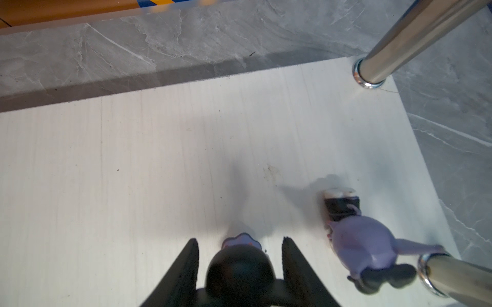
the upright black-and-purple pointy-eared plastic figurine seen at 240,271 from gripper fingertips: 18 mm
